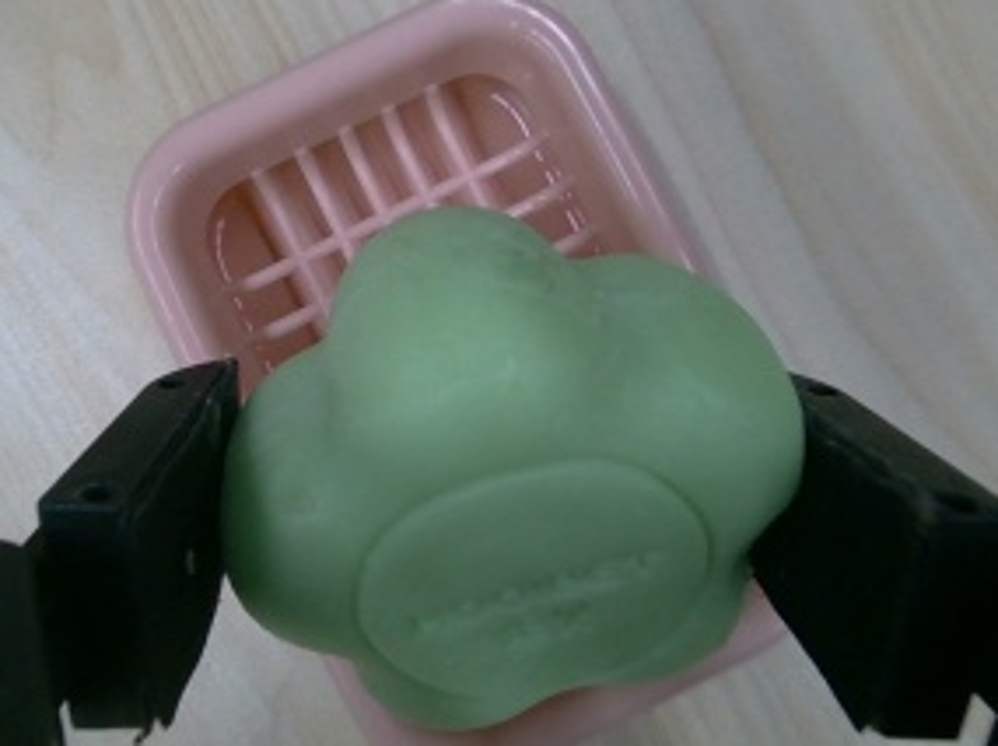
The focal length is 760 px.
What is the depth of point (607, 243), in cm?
13.4
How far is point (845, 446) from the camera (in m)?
0.075
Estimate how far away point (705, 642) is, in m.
0.086
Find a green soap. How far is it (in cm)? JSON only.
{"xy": [516, 467], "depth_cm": 6.7}
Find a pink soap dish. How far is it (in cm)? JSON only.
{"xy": [453, 110], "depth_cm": 13.3}
